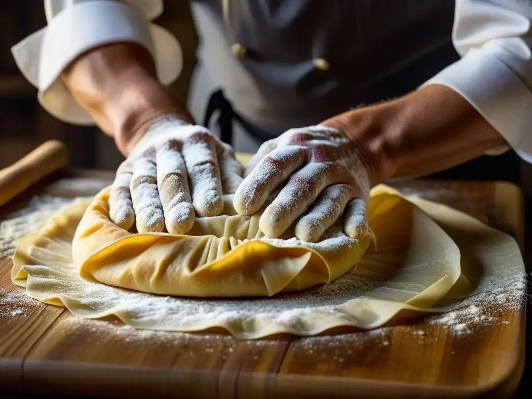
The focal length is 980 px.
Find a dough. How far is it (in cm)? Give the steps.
Location: (317, 309)
Opposite edges: (15, 279), (522, 264)
Span in pixels = sqrt((522 - 15)^2 + (279 - 264)^2) = 507 px
Physical span: about 38.0 cm
Depth = focal length * physical span / span in pixels = 980 * 38.0 / 507 = 73.5 cm
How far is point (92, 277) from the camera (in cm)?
75.7
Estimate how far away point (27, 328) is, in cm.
68.6
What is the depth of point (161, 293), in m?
0.722
